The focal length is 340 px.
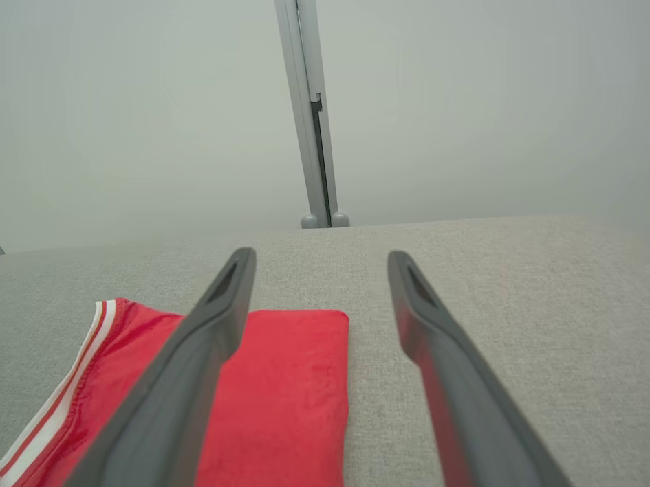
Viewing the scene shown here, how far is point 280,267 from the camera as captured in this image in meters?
0.396

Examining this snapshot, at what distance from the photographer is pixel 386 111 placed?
24.87 inches

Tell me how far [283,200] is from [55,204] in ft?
2.006

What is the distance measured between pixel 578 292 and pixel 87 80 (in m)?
0.896

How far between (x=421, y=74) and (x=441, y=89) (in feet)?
0.150

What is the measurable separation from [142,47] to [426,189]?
622 mm

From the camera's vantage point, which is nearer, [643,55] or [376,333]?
[376,333]

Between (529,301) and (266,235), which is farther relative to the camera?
(266,235)

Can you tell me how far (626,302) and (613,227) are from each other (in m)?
0.157

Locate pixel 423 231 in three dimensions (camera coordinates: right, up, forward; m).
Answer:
(0.130, 0.017, 0.443)

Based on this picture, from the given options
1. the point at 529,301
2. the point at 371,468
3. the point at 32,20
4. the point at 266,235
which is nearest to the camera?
the point at 371,468

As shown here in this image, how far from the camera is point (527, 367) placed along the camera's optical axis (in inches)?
9.80

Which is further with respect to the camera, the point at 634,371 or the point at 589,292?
the point at 589,292

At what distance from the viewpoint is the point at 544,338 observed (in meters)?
0.269

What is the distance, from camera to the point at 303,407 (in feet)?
0.715

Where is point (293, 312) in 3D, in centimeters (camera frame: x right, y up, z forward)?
(-2.9, -6.2, 30.1)

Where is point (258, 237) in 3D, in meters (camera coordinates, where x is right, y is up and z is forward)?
(-0.095, 0.009, 0.483)

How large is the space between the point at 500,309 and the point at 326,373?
0.564 ft

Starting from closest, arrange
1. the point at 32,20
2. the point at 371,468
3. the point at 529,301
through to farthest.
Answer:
1. the point at 371,468
2. the point at 529,301
3. the point at 32,20

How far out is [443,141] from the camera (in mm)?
646

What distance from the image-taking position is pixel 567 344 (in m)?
0.262

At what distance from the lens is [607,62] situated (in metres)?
0.539

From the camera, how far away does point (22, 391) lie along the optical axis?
28.4cm
